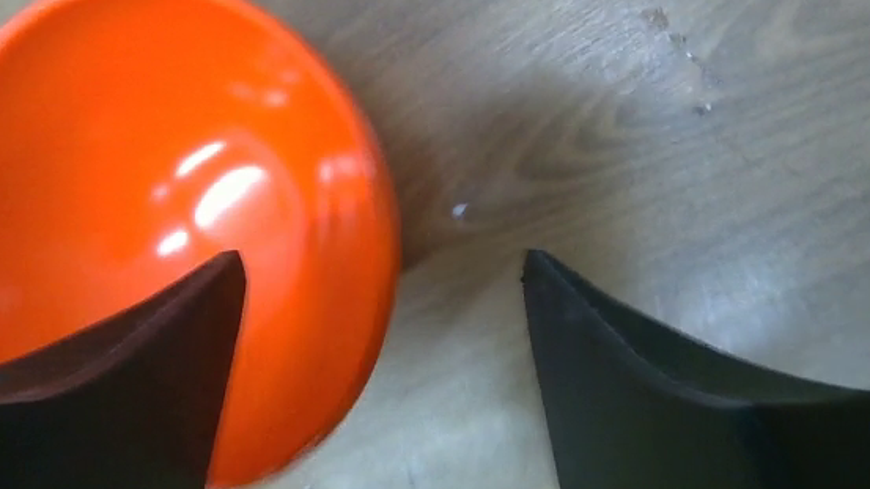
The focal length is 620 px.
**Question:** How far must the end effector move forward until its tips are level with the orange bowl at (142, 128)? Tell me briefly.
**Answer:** 3.5cm ahead.

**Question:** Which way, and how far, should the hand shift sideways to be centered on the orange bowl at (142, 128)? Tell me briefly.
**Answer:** About 6.3cm to the left, I think.

